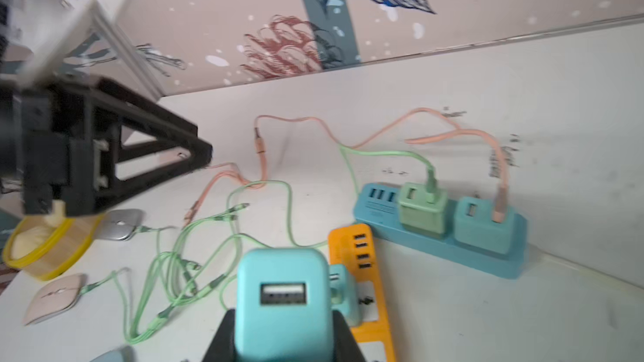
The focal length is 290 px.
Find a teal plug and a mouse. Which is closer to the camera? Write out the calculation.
Teal plug: pixel (479, 232), depth ≈ 24.2 cm
Mouse: pixel (54, 299), depth ≈ 47.5 cm
Depths: 24.2 < 47.5
Closer: teal plug
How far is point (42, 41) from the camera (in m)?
0.162
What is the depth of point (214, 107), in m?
0.710
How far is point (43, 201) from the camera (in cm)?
15.6
